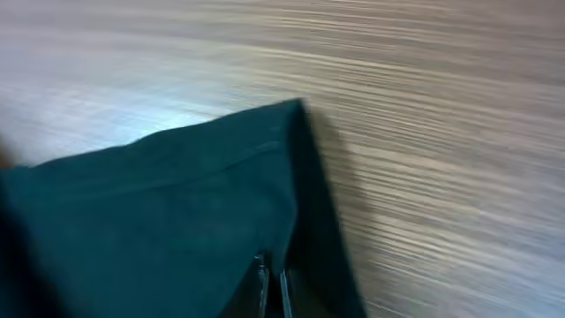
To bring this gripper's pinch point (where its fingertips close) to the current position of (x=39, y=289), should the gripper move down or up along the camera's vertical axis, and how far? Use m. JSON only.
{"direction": "down", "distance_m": 0.031}

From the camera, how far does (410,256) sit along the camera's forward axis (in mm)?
107

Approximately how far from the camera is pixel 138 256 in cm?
13.2

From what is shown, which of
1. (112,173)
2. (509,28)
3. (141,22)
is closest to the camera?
(509,28)

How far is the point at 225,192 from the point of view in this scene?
5.00 inches

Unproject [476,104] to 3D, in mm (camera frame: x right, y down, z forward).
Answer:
(81, -22, 117)

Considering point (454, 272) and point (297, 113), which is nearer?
point (454, 272)

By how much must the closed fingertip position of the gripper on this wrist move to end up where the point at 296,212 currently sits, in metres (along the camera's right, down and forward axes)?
(0.007, -0.013, 0.021)

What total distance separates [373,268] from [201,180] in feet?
0.268

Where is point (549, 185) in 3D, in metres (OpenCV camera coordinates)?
(0.098, 0.010, 0.103)

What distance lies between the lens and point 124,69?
16.8 cm

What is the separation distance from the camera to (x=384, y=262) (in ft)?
0.357

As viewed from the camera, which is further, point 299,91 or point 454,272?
point 299,91

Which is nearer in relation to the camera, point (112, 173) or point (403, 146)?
point (403, 146)

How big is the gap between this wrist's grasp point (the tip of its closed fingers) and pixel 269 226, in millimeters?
25

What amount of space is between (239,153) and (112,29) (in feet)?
0.425

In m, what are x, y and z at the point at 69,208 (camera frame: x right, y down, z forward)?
(-0.109, 0.026, 0.147)

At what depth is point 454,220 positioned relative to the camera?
10.7cm

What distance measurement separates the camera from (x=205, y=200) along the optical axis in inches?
5.08

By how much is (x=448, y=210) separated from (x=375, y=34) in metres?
0.086

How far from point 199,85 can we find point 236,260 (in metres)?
0.091

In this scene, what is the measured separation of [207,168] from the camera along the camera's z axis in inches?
5.19

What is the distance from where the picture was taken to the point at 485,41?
123mm

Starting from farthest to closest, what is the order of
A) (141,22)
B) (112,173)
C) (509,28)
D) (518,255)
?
(141,22), (112,173), (509,28), (518,255)

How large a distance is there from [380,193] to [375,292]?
0.124 feet

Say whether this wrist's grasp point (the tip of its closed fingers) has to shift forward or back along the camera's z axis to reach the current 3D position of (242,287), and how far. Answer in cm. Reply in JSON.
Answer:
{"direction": "back", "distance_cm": 2.8}

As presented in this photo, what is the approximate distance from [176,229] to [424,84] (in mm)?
128
